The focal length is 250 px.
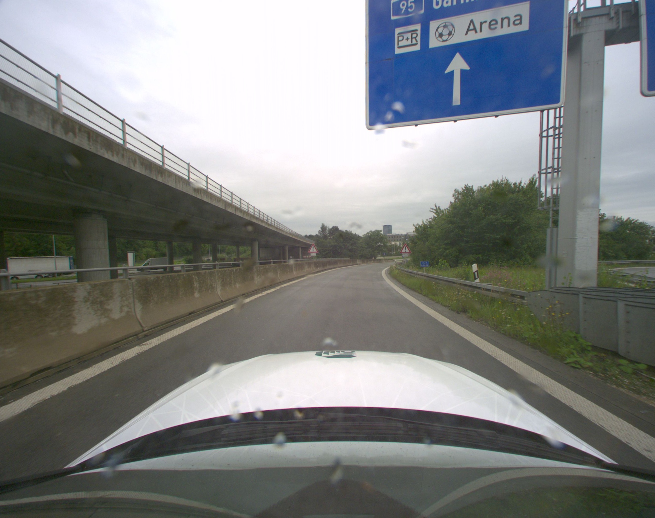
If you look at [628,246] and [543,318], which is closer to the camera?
[543,318]

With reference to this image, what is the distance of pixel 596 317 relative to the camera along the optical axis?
153 inches

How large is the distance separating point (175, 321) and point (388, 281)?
12.0 metres

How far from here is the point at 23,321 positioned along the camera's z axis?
9.85 ft

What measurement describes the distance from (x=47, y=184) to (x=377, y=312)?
13518mm

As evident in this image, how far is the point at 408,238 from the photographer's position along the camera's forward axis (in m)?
26.9

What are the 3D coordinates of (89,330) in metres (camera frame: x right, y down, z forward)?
(-3.66, 1.08, 3.69)

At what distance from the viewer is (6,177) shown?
841 cm

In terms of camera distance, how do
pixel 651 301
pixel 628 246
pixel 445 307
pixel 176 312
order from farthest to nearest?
pixel 628 246 → pixel 445 307 → pixel 176 312 → pixel 651 301

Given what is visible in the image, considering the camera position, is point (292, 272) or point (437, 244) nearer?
point (292, 272)

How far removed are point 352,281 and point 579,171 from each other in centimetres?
1084

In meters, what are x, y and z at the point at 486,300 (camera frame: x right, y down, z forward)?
(4.11, 1.13, 6.53)

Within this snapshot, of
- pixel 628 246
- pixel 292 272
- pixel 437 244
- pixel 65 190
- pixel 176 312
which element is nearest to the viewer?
pixel 176 312

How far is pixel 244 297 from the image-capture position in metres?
8.72

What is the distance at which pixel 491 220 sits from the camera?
19073 millimetres

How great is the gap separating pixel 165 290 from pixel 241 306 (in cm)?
215

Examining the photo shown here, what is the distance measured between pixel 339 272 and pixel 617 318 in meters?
20.3

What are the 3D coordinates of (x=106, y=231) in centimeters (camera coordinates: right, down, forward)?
(-1166, -131, 1269)

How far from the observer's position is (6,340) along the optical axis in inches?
111

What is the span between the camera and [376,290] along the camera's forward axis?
10.9 m

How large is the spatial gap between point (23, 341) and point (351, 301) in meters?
6.86

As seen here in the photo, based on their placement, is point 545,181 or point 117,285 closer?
point 117,285

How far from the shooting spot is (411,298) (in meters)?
8.95
